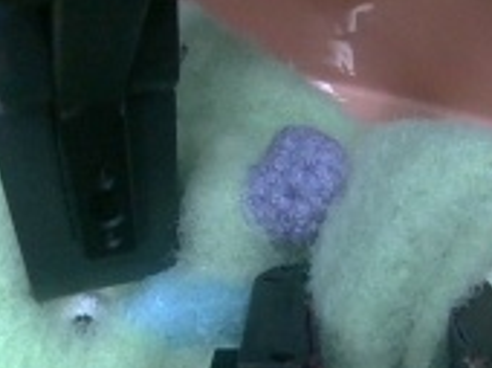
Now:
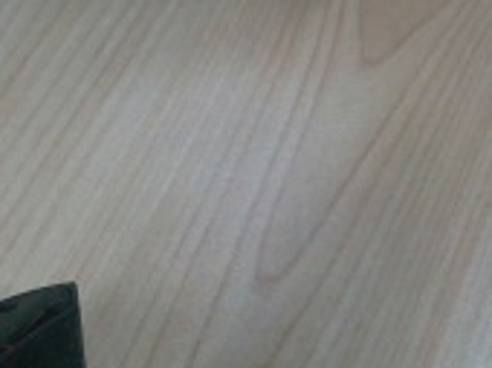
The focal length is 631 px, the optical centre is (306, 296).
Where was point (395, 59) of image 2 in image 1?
out of view
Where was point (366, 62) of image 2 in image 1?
out of view
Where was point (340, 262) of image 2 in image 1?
out of view
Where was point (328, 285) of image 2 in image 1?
out of view
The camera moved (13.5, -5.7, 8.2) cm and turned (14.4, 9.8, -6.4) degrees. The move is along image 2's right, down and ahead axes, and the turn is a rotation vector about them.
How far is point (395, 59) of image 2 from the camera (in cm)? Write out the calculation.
Same point in image 1: out of view, so can't triangulate
Estimated depth ~ 14.5 cm
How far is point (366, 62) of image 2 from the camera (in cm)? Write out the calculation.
Same point in image 1: out of view, so can't triangulate
Estimated depth ~ 14.5 cm
